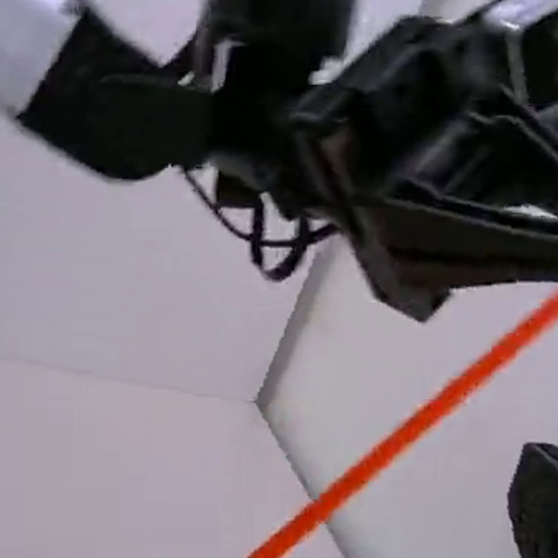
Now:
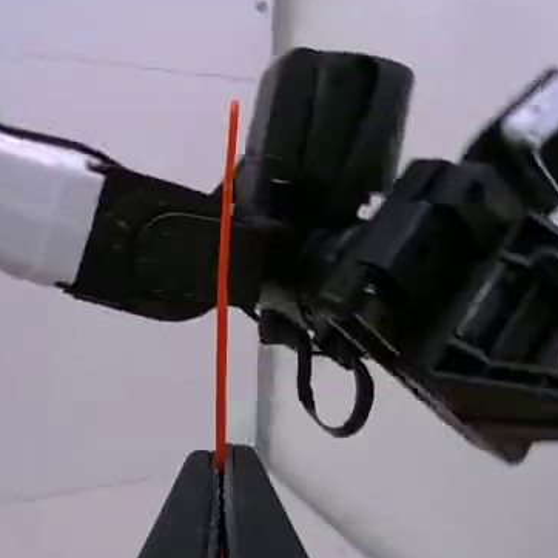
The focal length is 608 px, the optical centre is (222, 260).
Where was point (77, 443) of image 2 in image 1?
[96, 331]
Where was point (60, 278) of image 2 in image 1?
moved
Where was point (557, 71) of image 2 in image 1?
moved
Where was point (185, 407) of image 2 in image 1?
[206, 333]
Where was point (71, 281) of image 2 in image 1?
moved
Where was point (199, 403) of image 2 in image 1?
[220, 334]
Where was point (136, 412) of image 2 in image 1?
[159, 322]
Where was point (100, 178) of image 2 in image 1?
moved
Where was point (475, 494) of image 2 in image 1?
[454, 519]
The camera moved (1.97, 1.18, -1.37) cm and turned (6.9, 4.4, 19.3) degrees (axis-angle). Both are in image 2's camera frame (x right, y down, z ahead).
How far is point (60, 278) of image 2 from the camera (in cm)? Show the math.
Same point in image 1: it moved, so can't triangulate
Depth by eye ≈ 24.3 cm
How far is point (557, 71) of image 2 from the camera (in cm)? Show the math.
Same point in image 1: it moved, so can't triangulate
Depth by eye ≈ 22.2 cm
